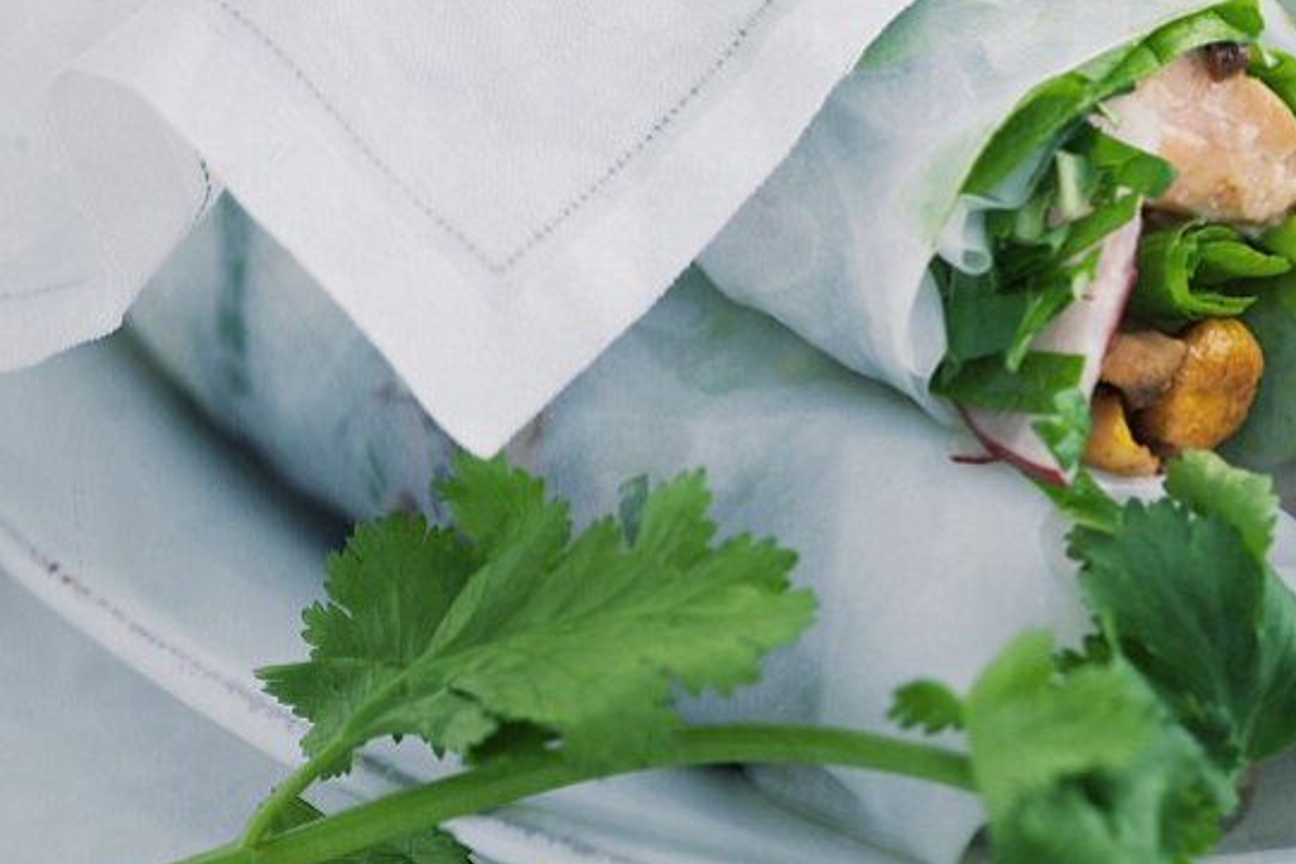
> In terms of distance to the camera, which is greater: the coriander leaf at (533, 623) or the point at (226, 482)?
The point at (226, 482)
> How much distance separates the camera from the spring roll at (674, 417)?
383 millimetres
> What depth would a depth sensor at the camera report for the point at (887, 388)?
383 millimetres
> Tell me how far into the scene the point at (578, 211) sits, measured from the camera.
361 millimetres
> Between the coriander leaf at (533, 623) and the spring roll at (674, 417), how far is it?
46 millimetres
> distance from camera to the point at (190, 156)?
363 millimetres
